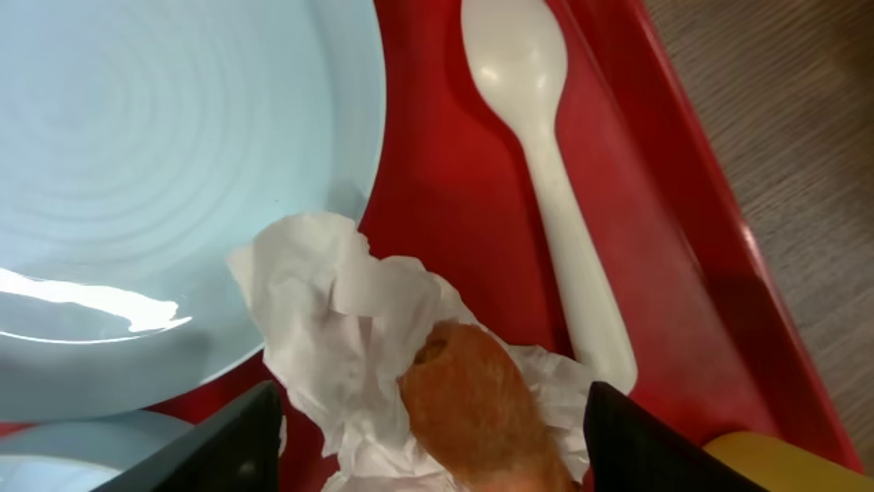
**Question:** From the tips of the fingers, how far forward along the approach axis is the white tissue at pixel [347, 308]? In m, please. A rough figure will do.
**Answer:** 0.02

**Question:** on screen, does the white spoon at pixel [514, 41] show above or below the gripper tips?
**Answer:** Above

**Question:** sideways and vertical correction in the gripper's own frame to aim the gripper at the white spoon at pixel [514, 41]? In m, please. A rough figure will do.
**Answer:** right by 0.03 and up by 0.07

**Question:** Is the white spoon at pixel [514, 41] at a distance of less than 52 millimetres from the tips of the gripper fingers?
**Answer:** No

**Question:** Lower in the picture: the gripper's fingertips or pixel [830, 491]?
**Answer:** Pixel [830, 491]

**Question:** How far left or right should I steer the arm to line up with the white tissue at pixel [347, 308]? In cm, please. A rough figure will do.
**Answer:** left by 2

